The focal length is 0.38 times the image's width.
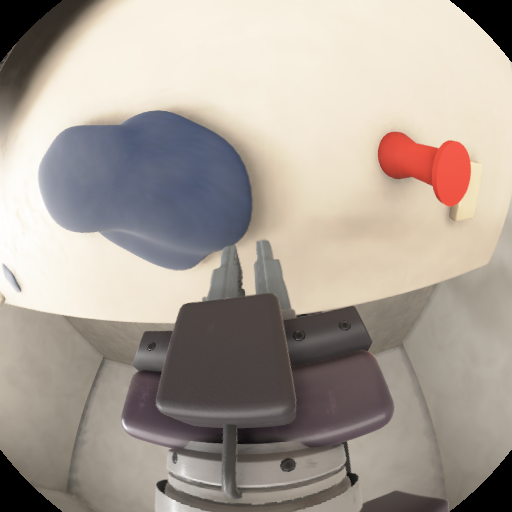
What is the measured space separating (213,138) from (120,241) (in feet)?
0.553

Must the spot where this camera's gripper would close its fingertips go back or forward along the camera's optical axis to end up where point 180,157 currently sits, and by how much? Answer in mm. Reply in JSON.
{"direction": "back", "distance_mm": 25}

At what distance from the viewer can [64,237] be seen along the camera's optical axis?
0.651 feet

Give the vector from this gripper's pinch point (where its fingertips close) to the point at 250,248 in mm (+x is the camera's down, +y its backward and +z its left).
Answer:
(-9, -55, 0)

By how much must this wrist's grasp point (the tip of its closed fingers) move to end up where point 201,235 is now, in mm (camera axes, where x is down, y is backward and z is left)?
(-20, -15, 45)

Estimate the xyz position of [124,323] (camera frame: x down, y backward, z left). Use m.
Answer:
(0.710, -1.622, 1.383)

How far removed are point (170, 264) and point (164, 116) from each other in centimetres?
16.0

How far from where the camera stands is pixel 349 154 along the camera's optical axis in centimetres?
15.2

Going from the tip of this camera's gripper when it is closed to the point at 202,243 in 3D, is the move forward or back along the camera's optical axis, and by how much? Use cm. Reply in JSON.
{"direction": "forward", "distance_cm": 2.2}

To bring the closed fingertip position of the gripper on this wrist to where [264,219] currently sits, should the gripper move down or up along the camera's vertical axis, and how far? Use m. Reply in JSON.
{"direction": "up", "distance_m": 0.038}

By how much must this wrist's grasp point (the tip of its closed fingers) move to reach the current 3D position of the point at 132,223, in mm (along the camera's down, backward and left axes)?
(-34, -9, 120)

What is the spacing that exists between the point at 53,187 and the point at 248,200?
0.823 ft

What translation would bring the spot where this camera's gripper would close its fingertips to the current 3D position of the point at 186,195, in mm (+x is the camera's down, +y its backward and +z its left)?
(-52, 9, 52)

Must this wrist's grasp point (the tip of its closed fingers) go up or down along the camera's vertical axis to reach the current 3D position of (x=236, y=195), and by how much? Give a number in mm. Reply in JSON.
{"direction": "up", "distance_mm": 50}

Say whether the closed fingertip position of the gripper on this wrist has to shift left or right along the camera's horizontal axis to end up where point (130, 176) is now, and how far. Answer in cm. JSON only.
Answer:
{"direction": "left", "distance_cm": 10.6}

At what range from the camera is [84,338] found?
204.8 cm

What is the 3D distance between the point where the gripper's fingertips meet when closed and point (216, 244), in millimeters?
41

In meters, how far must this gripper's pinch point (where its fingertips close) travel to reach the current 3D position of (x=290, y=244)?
0.069

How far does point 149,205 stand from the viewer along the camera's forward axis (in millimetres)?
153

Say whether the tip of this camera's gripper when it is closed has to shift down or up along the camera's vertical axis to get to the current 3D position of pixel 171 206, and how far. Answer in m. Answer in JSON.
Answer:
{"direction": "up", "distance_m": 0.044}
